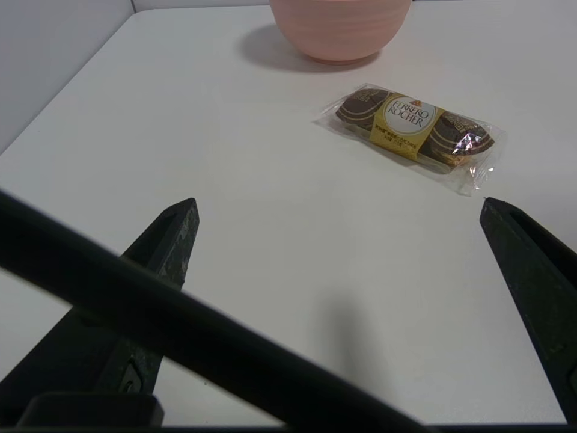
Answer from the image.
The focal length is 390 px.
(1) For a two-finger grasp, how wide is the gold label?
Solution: About 41 mm.
